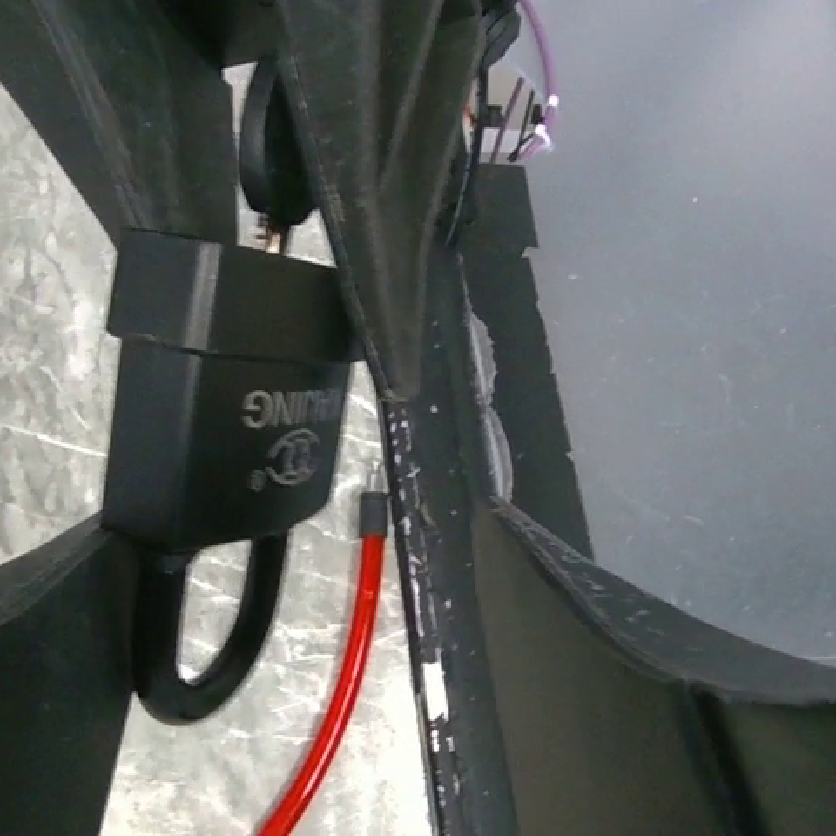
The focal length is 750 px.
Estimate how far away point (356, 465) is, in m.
0.449
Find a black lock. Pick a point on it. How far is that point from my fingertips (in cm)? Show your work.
Where the fingertips would meet: at (317, 511), depth ≈ 14.9 cm
Black lock: at (229, 321), depth ≈ 11.0 cm
Forward = object depth - fingertip depth = 11.0 - 14.9 = -3.9 cm
Right of the fingertips ≈ -1.1 cm
Down from the fingertips ≈ -3.2 cm
Total distance = √(forward² + right² + down²) = √((-3.9)² + (-1.1)² + (-3.2)²) = 5.2 cm
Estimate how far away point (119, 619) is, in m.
0.122
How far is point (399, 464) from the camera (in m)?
0.455
